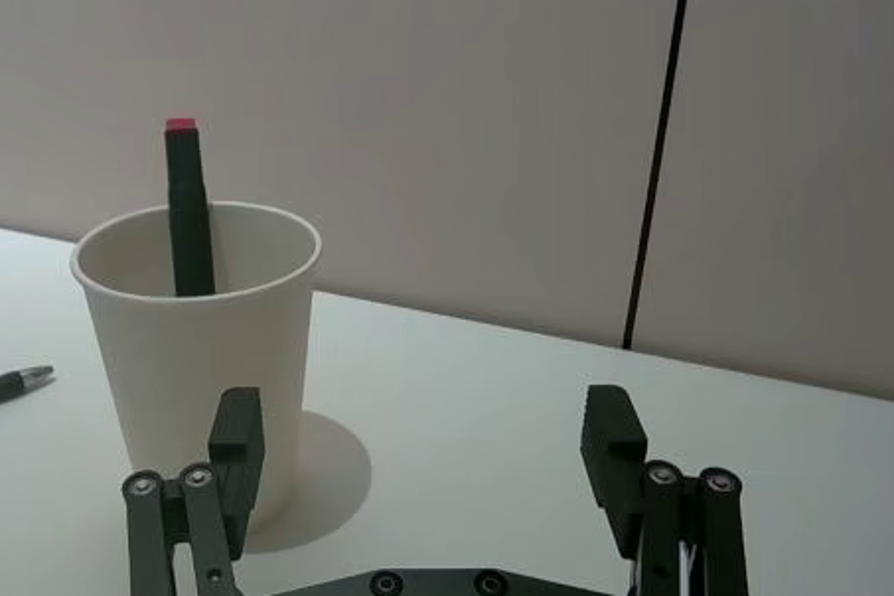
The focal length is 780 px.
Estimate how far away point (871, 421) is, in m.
0.379
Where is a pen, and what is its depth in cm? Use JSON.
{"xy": [188, 204], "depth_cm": 30.2}
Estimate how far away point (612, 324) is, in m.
0.441
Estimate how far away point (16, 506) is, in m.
0.313
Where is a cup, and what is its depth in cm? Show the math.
Location: (176, 352)
Endpoints: (99, 347), (303, 370)
Size in the image = √((303 - 99)² + (370 - 347)²) = 205 px
Physical size ≈ 7.0 cm
Depth = focal length · physical size / size in the image = 780 · 7.0 / 205 = 26.6 cm
